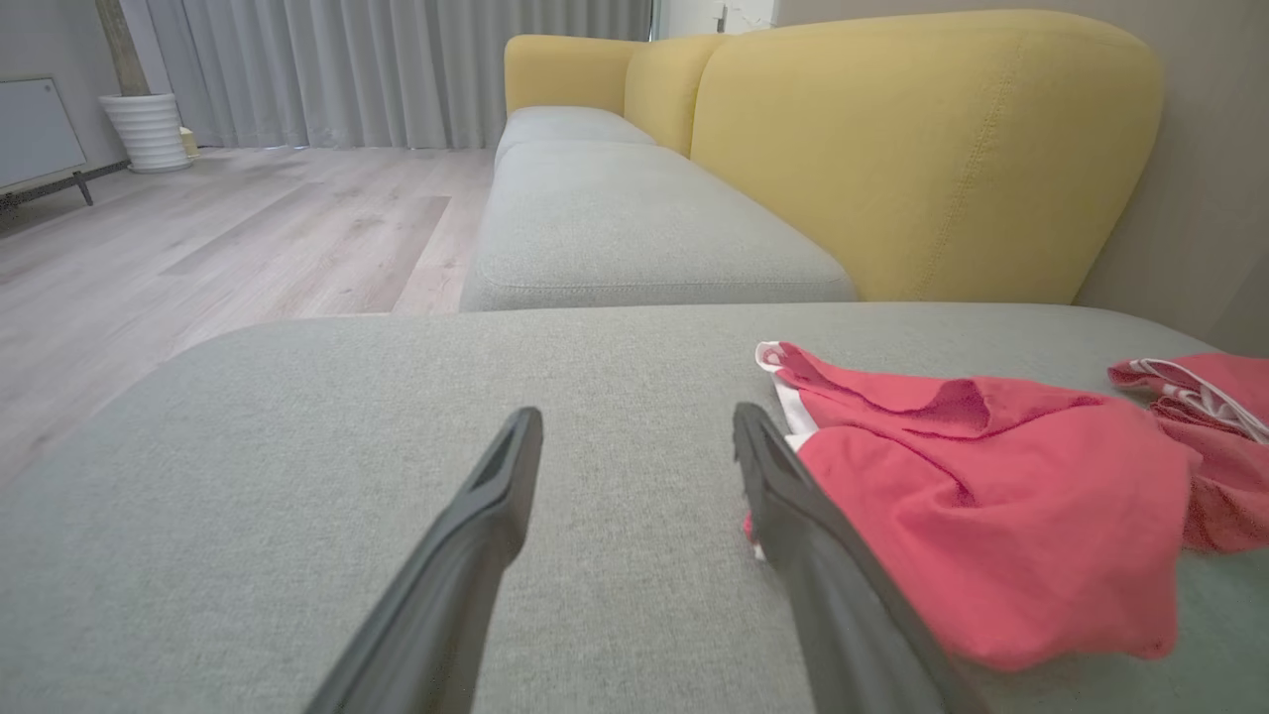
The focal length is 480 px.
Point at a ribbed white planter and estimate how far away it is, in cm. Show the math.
Position in the image: (143, 115)
Edge pixels: (121, 137), (179, 123)
Apparent size = sqrt((179 - 121)^2 + (137 - 123)^2) = 60 px
Real size ≈ 28.4 cm
Distance from the camera = focal length * real size / apparent size = 480 * 28.4 / 60 = 227.2 cm
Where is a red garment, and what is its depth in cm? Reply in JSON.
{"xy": [1006, 482], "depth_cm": 19.8}
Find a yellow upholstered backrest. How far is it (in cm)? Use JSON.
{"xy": [936, 135], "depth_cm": 60.6}
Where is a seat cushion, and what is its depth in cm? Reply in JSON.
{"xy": [615, 226], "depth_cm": 71.9}
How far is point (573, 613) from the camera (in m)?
0.205
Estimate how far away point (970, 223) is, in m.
0.612
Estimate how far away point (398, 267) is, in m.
1.496
